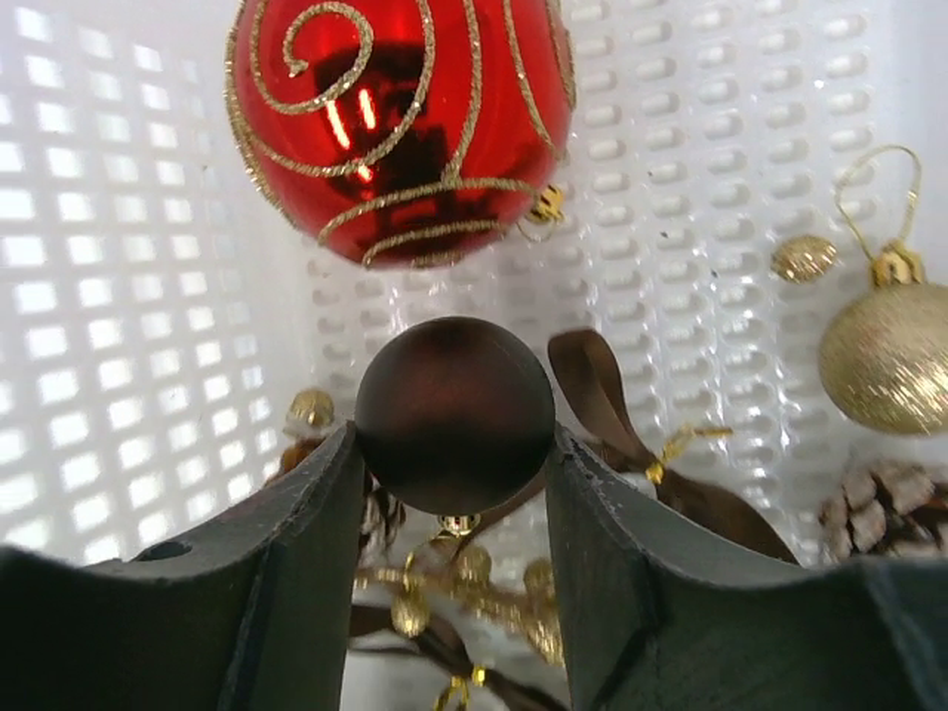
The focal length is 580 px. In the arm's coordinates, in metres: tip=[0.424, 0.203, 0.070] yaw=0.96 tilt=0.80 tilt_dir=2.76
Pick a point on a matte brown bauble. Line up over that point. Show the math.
Matte brown bauble: pixel (455, 415)
Spot straight below the gripper: (459, 439)
Error right in the image: about 0.006 m
Error up in the image: about 0.011 m
Image right, in the arm's axes = (cos(yaw), sin(yaw)) = (cos(0.96), sin(0.96)) = (0.574, 0.819)
Image up, in the arm's axes = (-sin(yaw), cos(yaw)) = (-0.819, 0.574)
Move = error right * image right + error up * image up = 0.006 * (0.574, 0.819) + 0.011 * (-0.819, 0.574) = (-0.006, 0.011) m
New position = tip + move = (0.424, 0.203) + (-0.006, 0.011) = (0.418, 0.214) m
Length of the move = sqrt((-0.006)^2 + 0.011^2) = 0.013 m
Lined up before moving (within 0.02 m)? 0.013 < 0.02, so yes
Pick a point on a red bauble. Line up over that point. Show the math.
Red bauble: pixel (403, 125)
Spot straight below the gripper: (459, 439)
Error right in the image: about -0.001 m
Error up in the image: about 0.068 m
Image right, in the arm's axes = (cos(yaw), sin(yaw)) = (cos(0.96), sin(0.96)) = (0.574, 0.819)
Image up, in the arm's axes = (-sin(yaw), cos(yaw)) = (-0.819, 0.574)
Move = error right * image right + error up * image up = -0.001 * (0.574, 0.819) + 0.068 * (-0.819, 0.574) = (-0.056, 0.038) m
New position = tip + move = (0.424, 0.203) + (-0.056, 0.038) = (0.368, 0.241) m
Length of the move = sqrt((-0.056)^2 + 0.038^2) = 0.068 m
Lined up before moving (within 0.02 m)? 0.068 >= 0.02, so no
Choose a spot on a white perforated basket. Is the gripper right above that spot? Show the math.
White perforated basket: pixel (169, 314)
Spot straight below the gripper: (459, 439)
Error right in the image: about -0.082 m
Error up in the image: about 0.030 m
Image right, in the arm's axes = (cos(yaw), sin(yaw)) = (cos(0.96), sin(0.96)) = (0.574, 0.819)
Image up, in the arm's axes = (-sin(yaw), cos(yaw)) = (-0.819, 0.574)
Move = error right * image right + error up * image up = -0.082 * (0.574, 0.819) + 0.030 * (-0.819, 0.574) = (-0.072, -0.050) m
New position = tip + move = (0.424, 0.203) + (-0.072, -0.050) = (0.352, 0.153) m
Length of the move = sqrt((-0.072)^2 + (-0.050)^2) = 0.088 m
Lined up (within 0.02 m)? 0.088 >= 0.02, so no
